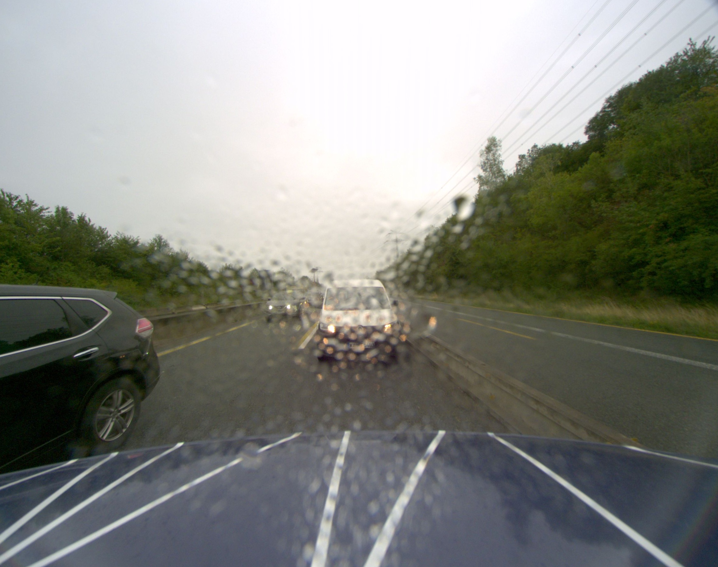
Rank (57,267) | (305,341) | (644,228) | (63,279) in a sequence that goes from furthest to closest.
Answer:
(57,267) > (63,279) > (644,228) > (305,341)

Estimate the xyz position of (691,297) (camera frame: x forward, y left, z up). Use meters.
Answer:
(11.05, -12.51, -0.55)

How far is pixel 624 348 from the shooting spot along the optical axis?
6.93 m

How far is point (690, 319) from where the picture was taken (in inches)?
353

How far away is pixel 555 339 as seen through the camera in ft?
27.5

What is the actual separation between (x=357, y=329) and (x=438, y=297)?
86.7ft

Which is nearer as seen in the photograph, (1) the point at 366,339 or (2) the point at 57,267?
(1) the point at 366,339

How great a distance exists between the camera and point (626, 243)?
43.6 ft

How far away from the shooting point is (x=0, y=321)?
1997 mm

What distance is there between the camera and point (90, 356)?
2.56 meters

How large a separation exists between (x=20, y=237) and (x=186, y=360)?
125 ft

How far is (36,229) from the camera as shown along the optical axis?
2960 cm

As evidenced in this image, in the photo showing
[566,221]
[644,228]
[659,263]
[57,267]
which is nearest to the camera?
[659,263]

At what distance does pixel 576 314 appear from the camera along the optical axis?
1254 centimetres

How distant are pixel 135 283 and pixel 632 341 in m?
50.3

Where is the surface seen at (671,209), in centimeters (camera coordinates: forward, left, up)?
(1219, -1290, 303)

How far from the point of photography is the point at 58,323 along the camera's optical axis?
240 centimetres

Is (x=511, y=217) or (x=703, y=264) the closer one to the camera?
(x=703, y=264)

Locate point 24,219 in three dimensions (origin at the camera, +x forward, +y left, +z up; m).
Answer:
(28.13, 35.23, 6.67)

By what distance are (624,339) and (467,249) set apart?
1276 inches

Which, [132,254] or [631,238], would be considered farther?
[132,254]

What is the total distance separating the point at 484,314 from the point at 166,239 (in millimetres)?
54658

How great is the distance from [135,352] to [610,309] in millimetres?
17116
